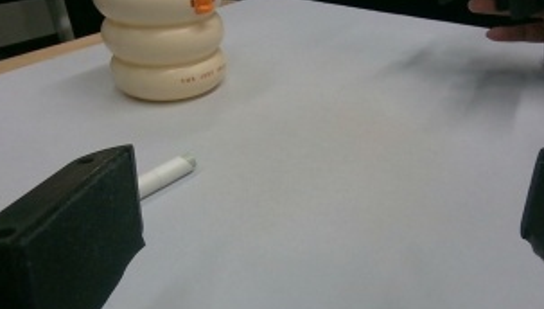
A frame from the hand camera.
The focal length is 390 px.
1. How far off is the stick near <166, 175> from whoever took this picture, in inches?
The depth is 9.7 inches.
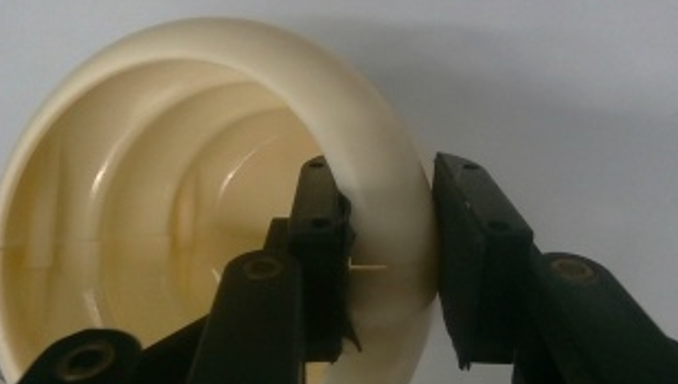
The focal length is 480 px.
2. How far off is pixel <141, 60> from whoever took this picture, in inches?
The depth is 3.4 inches.
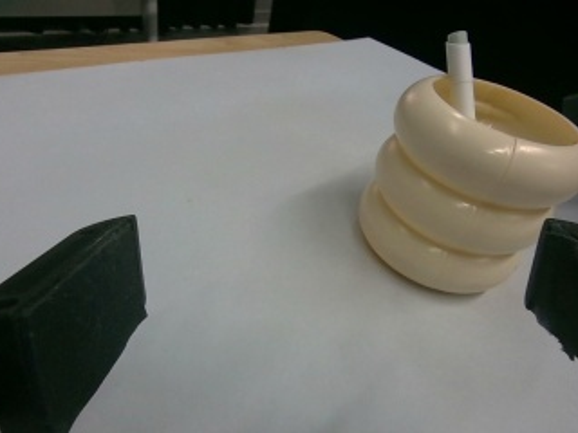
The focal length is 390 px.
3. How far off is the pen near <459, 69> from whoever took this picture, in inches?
The depth is 8.4 inches.
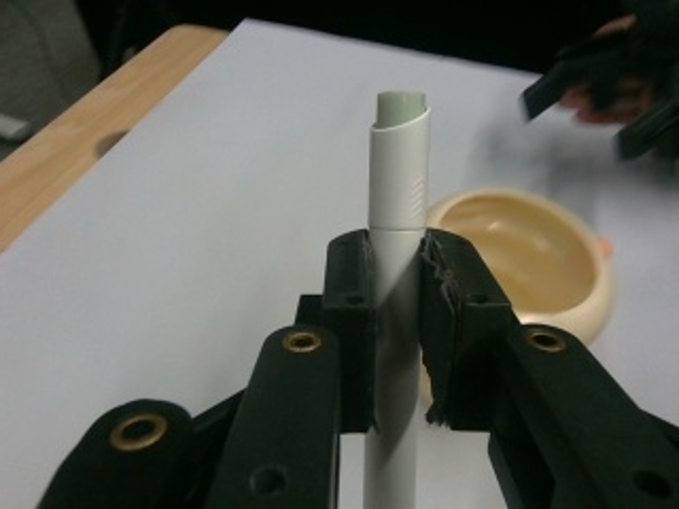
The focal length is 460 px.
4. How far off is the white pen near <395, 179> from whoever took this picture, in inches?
The depth is 3.4 inches.
